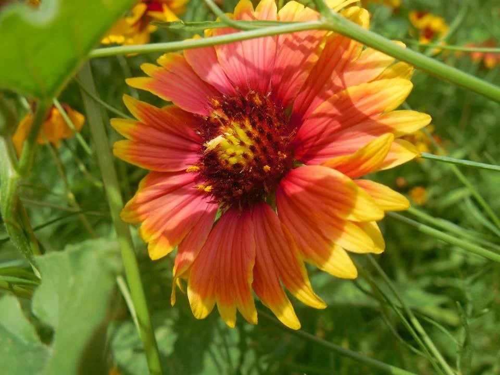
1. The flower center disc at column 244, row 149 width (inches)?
0.8
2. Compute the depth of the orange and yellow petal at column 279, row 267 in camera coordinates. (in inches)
5.3
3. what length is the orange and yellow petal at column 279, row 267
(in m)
0.025
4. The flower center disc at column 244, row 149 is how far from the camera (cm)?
15.3
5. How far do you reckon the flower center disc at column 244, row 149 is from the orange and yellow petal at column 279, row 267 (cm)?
3.0
